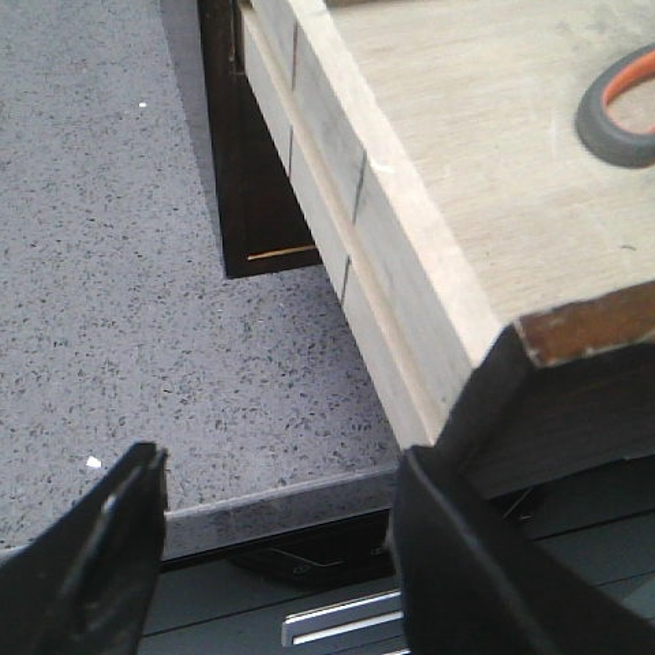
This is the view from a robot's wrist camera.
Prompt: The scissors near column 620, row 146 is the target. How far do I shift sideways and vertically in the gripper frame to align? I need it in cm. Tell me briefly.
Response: The gripper should go 11.4 centimeters right and 4.1 centimeters up.

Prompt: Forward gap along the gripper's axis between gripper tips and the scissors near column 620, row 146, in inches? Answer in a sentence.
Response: Along the gripper's pointing direction, the scissors near column 620, row 146 lies ahead of the fingertips by 5.1 inches.

